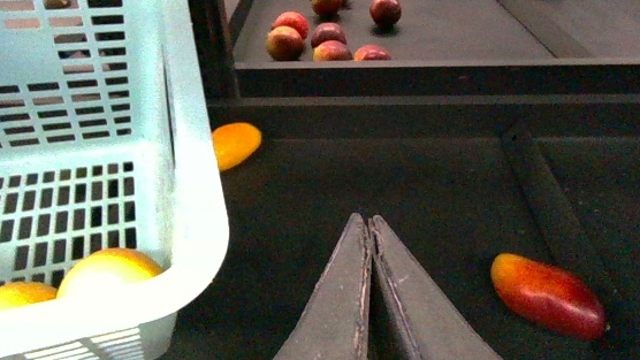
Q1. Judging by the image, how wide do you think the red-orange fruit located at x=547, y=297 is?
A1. roughly 6.6 cm

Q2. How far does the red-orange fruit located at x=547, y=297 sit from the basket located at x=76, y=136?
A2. Straight line: 50.0 cm.

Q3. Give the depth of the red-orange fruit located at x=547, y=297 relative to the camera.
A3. 48.3 cm.

